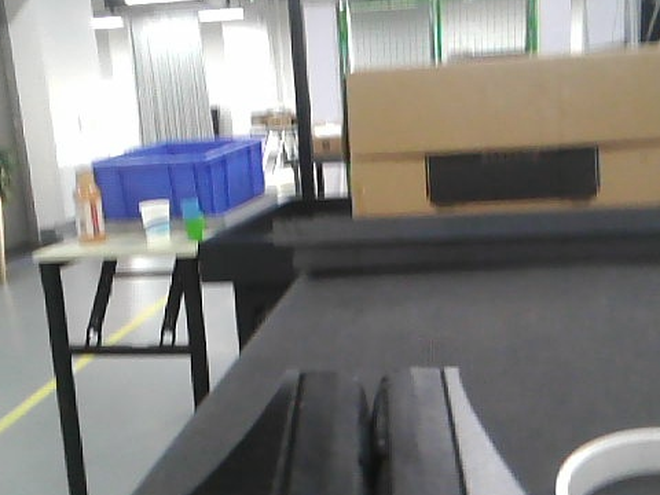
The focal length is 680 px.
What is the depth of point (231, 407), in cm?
60.6
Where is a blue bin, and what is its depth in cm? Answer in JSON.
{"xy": [219, 172], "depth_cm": 179.8}
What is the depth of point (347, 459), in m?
0.087
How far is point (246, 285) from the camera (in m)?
1.375
